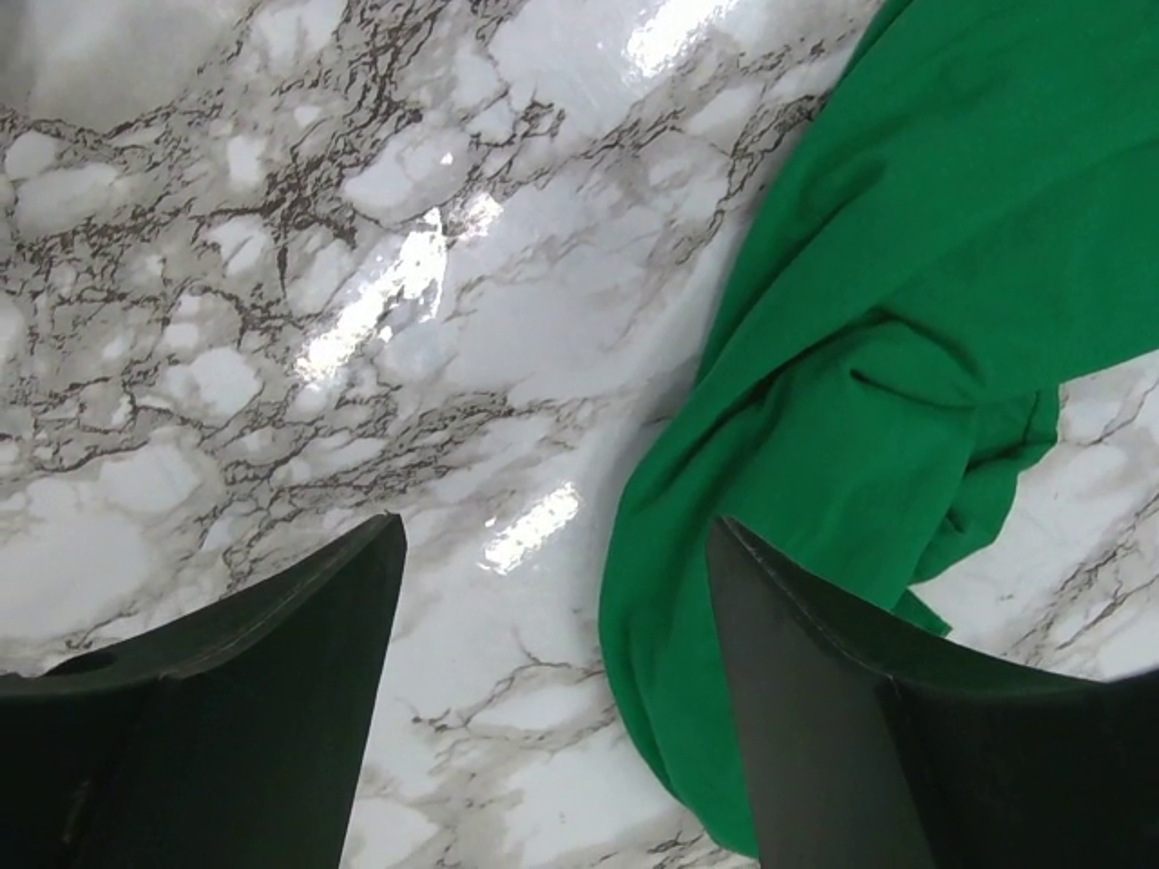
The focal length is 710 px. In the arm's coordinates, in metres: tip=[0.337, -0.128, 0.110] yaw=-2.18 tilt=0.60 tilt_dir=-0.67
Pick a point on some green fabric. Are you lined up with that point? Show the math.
Green fabric: at (948, 261)
Going straight down, the gripper lands at: (553, 423)
Error right in the picture ≈ 0.115 m
Error up in the picture ≈ 0.053 m
Picture right, in the arm's axes = (cos(yaw), sin(yaw)) = (cos(-2.18), sin(-2.18)) = (-0.572, -0.820)
Picture up, in the arm's axes = (-sin(yaw), cos(yaw)) = (0.820, -0.572)
Move = error right × picture right + error up × picture up = 0.115 × (-0.572, -0.820) + 0.053 × (0.820, -0.572) = (-0.022, -0.125) m
Target = tip + move = (0.337, -0.128) + (-0.022, -0.125) = (0.315, -0.253) m
Length of the move = √((-0.022)² + (-0.125)²) = 0.127 m
Lined up (within 0.02 m)? 0.127 ≥ 0.02, so no
